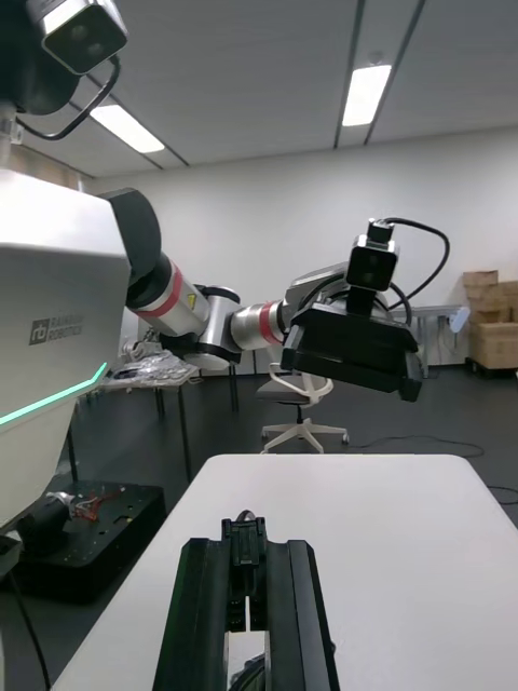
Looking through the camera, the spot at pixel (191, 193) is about 5.2 m away.
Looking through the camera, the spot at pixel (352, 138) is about 4.6 m away.
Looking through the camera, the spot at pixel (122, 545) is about 1.9 m away.
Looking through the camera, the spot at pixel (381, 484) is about 1.0 m away.
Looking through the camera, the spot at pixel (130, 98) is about 3.4 m away.
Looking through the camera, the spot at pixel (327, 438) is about 3.3 m away.
